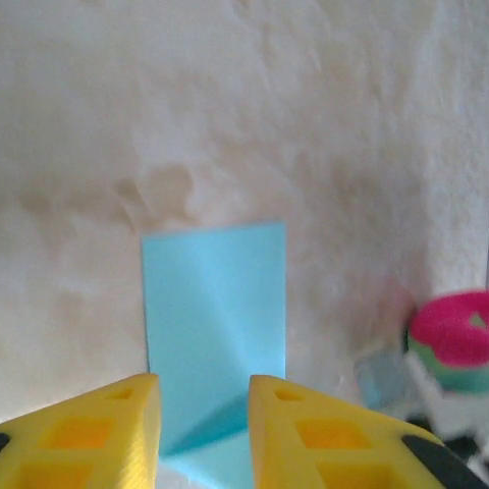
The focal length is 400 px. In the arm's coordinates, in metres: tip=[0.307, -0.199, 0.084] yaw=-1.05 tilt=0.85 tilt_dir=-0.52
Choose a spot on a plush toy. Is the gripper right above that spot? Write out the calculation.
Plush toy: at (453, 331)
Going straight down, the gripper lands at: (64, 332)
Gap right in the picture ≈ 0.306 m
Gap up in the picture ≈ -0.047 m
Picture right, in the arm's axes = (cos(yaw), sin(yaw)) = (cos(-1.05), sin(-1.05)) = (0.498, -0.867)
Picture up, in the arm's axes = (-sin(yaw), cos(yaw)) = (0.867, 0.498)
Move = gap right × picture right + gap up × picture up = 0.306 × (0.498, -0.867) + (-0.047) × (0.867, 0.498) = (0.112, -0.289) m
New position = tip + move = (0.307, -0.199) + (0.112, -0.289) = (0.419, -0.488) m
Length of the move = √(0.112² + (-0.289)²) = 0.310 m
Lined up (within 0.02 m)? 0.310 ≥ 0.02, so no
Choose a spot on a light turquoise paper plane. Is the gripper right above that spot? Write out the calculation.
Light turquoise paper plane: at (213, 282)
Going straight down, the gripper lands at: (64, 332)
Gap right in the picture ≈ 0.076 m
Gap up in the picture ≈ 0.012 m
Picture right, in the arm's axes = (cos(yaw), sin(yaw)) = (cos(-1.05), sin(-1.05)) = (0.498, -0.867)
Picture up, in the arm's axes = (-sin(yaw), cos(yaw)) = (0.867, 0.498)
Move = gap right × picture right + gap up × picture up = 0.076 × (0.498, -0.867) + 0.012 × (0.867, 0.498) = (0.048, -0.060) m
New position = tip + move = (0.307, -0.199) + (0.048, -0.060) = (0.355, -0.259) m
Length of the move = √(0.048² + (-0.060)²) = 0.077 m
Lined up (within 0.02 m)? 0.077 ≥ 0.02, so no
